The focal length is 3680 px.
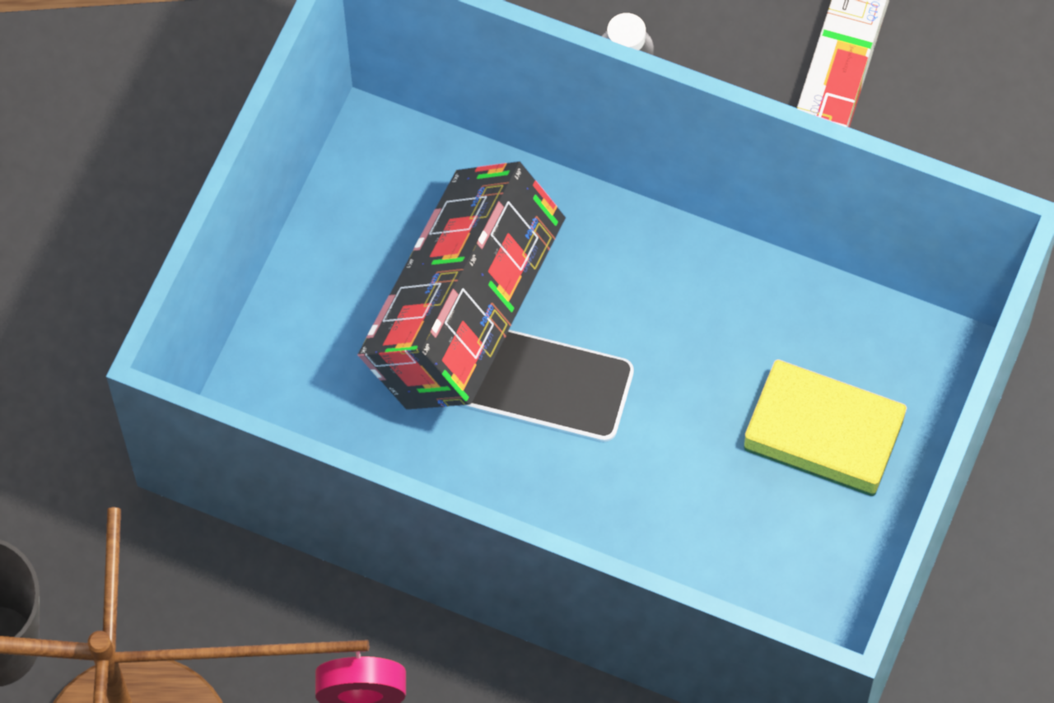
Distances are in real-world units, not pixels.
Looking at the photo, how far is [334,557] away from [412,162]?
0.35 metres

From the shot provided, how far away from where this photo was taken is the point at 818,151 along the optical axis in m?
2.80

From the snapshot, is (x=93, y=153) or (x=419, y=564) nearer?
(x=419, y=564)

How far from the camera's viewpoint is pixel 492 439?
9.538 ft

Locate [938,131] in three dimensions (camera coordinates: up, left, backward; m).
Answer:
(0.180, -0.337, -3.016)

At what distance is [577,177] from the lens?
3.00 m

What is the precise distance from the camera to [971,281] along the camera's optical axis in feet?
9.47

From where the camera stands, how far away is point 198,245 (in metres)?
2.75

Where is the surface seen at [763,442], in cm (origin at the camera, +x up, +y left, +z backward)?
(-7.1, -18.5, -287.3)

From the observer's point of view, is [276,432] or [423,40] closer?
[276,432]

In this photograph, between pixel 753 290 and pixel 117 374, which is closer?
pixel 117 374

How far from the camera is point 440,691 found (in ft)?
9.28

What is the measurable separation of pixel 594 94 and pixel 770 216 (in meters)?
0.18

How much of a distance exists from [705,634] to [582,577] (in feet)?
0.32

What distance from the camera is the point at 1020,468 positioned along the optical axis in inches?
114.07

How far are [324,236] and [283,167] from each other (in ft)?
0.29

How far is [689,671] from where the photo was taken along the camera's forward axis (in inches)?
108.23
